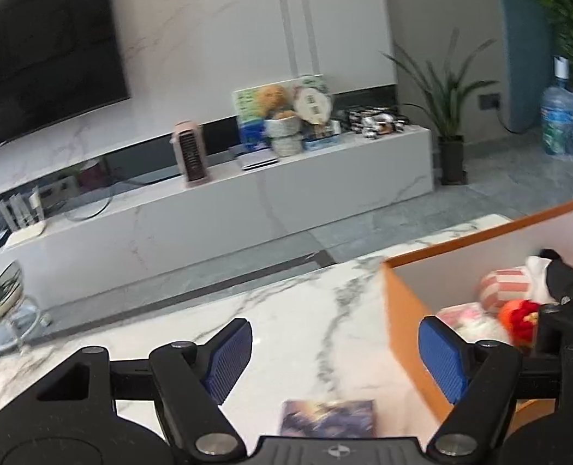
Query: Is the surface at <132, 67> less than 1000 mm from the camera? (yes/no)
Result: no
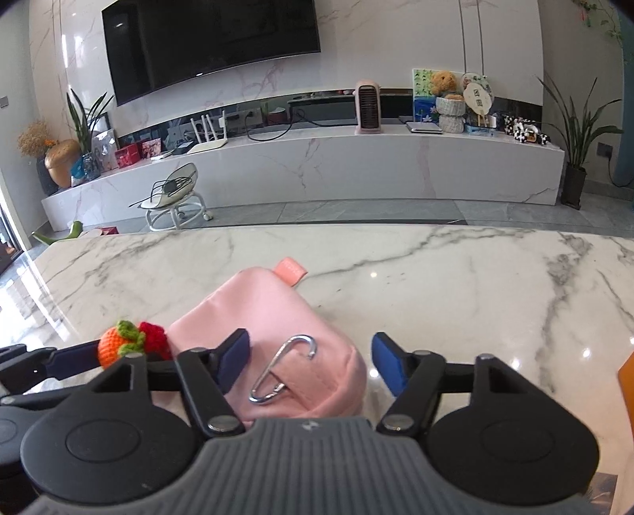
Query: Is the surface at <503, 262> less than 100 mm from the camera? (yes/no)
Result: no
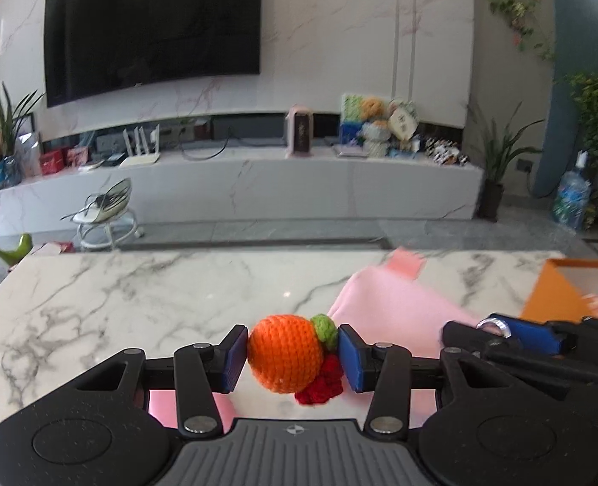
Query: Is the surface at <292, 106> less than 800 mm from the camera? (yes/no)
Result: no
